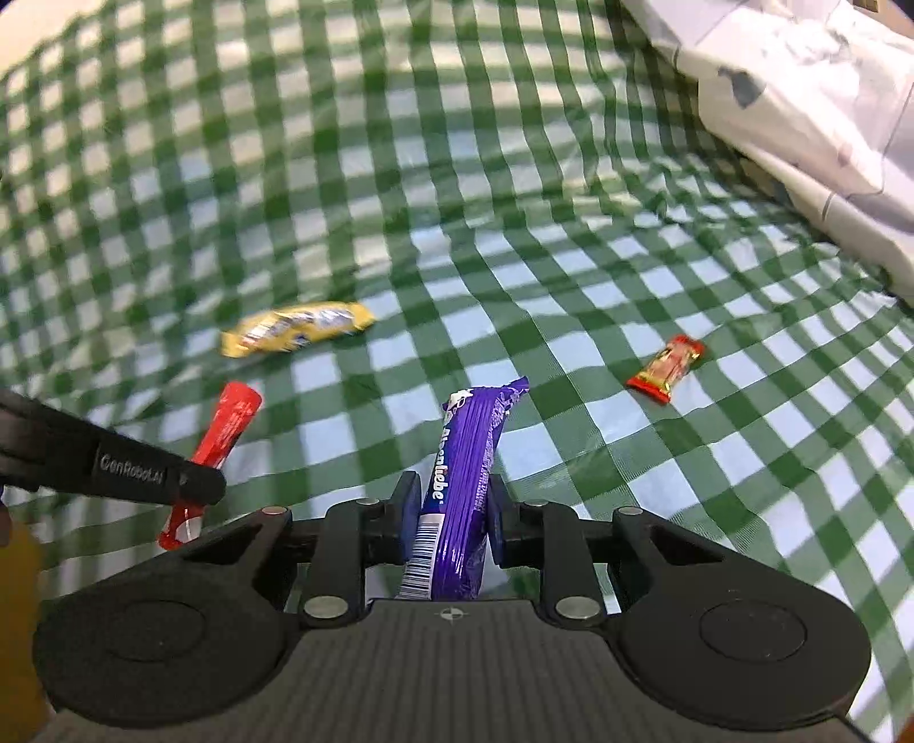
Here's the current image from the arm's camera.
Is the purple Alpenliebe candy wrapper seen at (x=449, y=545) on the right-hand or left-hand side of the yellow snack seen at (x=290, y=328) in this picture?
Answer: right
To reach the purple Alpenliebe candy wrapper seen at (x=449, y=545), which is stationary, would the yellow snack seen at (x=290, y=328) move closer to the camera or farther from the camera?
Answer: closer
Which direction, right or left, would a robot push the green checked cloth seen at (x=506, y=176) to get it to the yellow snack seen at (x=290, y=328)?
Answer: left
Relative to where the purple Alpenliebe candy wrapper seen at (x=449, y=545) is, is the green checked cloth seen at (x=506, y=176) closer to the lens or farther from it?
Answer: farther
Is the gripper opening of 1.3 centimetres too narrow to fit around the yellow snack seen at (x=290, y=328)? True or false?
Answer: True
